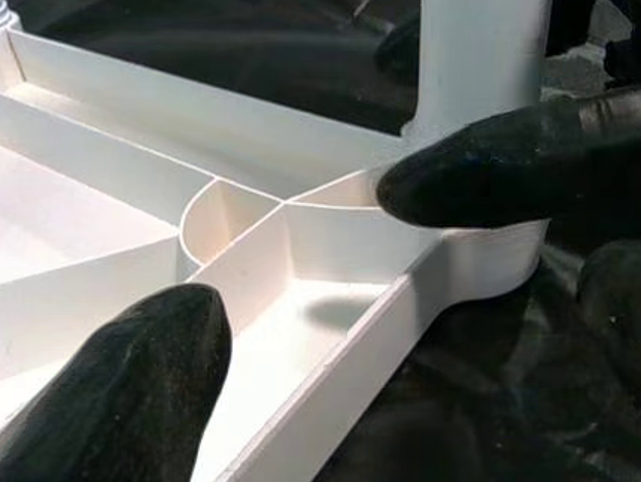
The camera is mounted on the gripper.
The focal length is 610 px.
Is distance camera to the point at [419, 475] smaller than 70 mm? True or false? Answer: False
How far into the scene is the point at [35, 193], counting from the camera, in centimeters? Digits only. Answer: 25.4
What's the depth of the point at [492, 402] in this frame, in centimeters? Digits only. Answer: 16.7
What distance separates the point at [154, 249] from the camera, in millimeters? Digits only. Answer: 185
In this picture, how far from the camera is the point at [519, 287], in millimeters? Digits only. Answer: 195
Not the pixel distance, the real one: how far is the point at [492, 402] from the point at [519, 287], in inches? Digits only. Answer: 1.7
